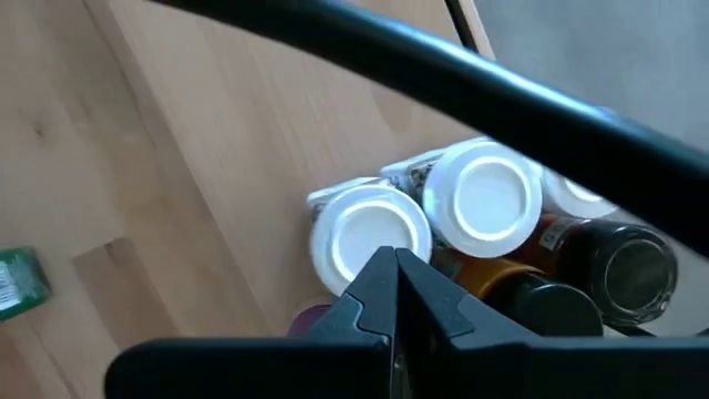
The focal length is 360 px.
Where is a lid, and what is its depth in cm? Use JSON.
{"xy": [370, 220], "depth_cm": 12.7}
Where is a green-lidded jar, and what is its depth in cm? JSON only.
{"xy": [23, 282], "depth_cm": 23.3}
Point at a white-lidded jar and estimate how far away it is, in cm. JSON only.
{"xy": [572, 200], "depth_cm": 13.9}
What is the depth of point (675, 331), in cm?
125.7
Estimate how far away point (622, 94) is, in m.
1.175
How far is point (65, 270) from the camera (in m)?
0.256
